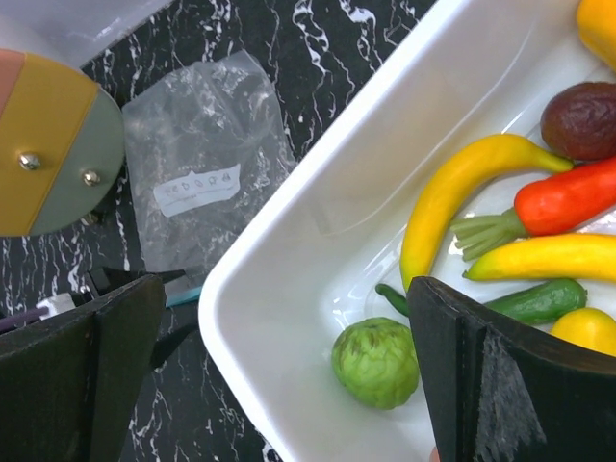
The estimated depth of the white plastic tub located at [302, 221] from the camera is 30.0cm.
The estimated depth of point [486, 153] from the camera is 32.1cm.
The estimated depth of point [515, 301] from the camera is 30.6cm.
